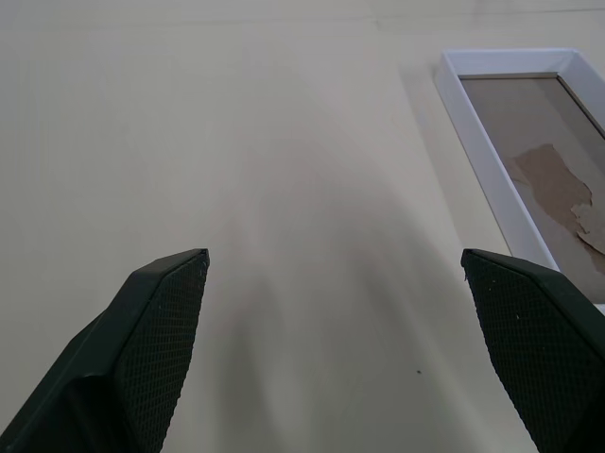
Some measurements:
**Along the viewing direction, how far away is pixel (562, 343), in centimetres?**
6.4

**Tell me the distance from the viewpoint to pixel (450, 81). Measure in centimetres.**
22.6

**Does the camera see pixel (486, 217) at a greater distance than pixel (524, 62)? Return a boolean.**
False

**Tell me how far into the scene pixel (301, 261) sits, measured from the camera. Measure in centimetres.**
16.4

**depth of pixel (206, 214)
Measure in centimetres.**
17.7

